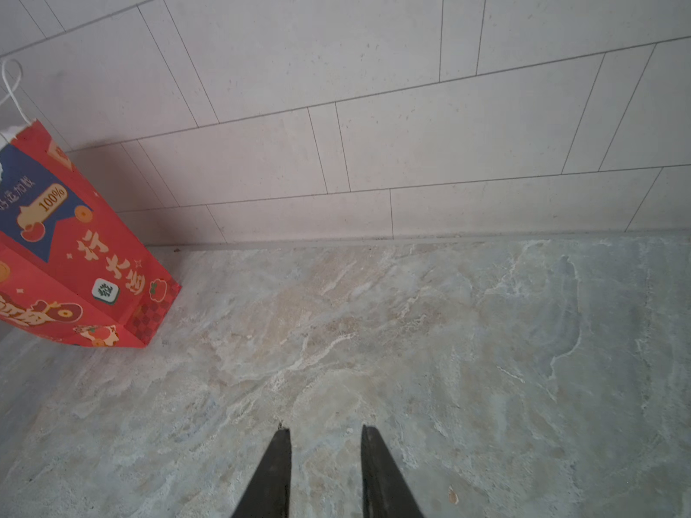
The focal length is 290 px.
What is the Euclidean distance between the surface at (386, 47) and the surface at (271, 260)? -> My estimate is 31.9 cm.
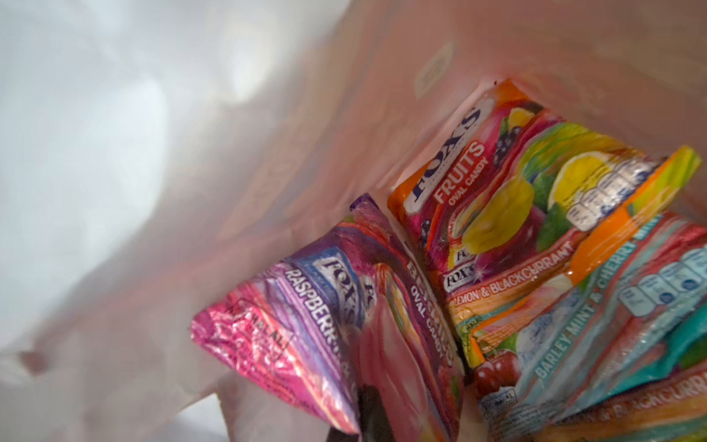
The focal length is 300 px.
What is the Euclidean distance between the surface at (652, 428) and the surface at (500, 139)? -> My estimate is 13.3 cm.
